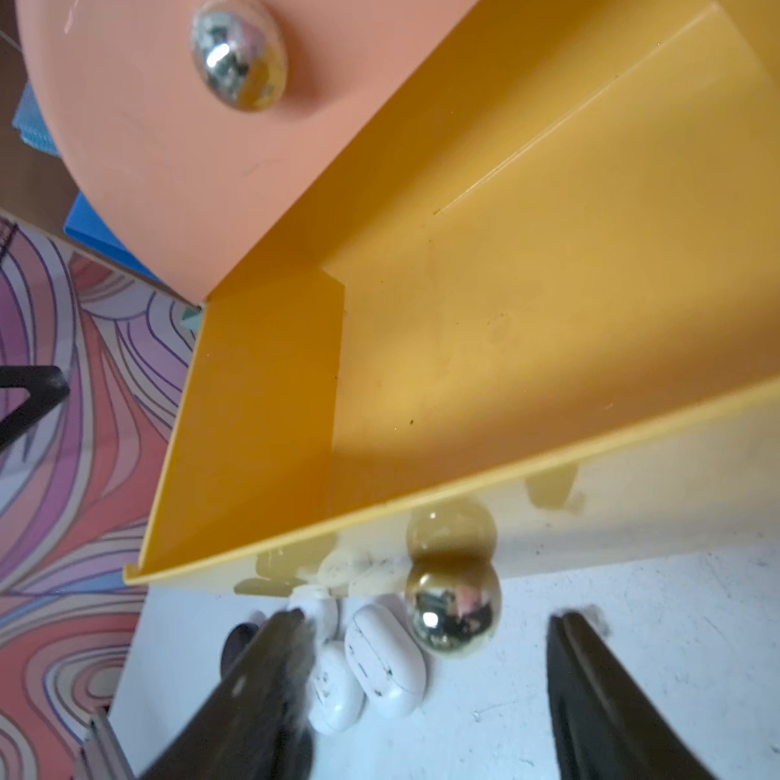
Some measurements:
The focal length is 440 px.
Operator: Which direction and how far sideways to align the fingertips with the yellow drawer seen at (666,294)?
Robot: Looks like 7.1cm to the right.
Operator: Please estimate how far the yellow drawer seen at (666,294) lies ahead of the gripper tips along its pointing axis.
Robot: Looks like 7.1cm.
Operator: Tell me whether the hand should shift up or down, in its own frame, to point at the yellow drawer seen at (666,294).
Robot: Move up.
